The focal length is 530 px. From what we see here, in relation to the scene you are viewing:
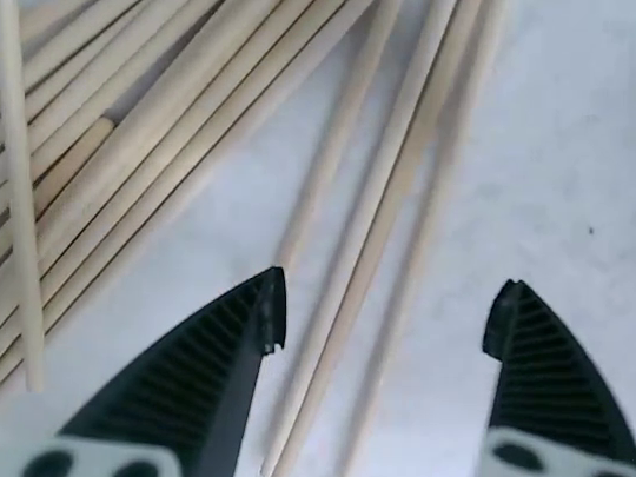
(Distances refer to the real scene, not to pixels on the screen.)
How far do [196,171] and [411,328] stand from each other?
8.6cm

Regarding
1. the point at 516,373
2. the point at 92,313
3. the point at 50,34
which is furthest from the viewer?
the point at 92,313

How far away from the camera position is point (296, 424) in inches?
7.46

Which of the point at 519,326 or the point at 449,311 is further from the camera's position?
the point at 449,311

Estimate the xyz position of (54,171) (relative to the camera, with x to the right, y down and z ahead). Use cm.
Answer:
(-7.5, -1.9, 15.0)

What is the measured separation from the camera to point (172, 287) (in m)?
0.17

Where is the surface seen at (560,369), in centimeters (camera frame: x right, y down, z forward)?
(4.2, 2.3, 9.6)

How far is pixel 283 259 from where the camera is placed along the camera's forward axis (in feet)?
0.55

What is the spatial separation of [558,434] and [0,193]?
14.7 cm

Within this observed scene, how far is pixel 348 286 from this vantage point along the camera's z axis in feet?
0.56

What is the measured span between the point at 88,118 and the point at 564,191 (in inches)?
5.58

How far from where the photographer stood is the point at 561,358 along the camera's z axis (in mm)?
98

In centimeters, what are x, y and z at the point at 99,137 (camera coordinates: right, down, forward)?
(-6.2, -2.9, 14.8)

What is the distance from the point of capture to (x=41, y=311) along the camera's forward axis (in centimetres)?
16.4

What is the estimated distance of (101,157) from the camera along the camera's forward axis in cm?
15.0

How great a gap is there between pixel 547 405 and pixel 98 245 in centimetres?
12.6

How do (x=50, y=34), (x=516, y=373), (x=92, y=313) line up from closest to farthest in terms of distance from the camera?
1. (x=516, y=373)
2. (x=50, y=34)
3. (x=92, y=313)

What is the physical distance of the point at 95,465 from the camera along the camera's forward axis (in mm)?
74

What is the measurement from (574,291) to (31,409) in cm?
18.3

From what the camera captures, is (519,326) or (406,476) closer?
(519,326)

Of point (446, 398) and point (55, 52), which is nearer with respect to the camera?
point (55, 52)

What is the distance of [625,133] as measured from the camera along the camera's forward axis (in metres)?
0.16

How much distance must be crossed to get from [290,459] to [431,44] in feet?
0.48
